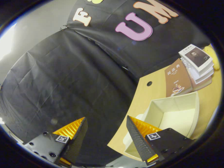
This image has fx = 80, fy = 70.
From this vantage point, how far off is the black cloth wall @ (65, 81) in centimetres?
Approximately 66.7 cm.

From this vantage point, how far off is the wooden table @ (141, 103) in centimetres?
Approximately 60.8 cm.

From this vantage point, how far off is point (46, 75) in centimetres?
Approximately 57.8 cm.

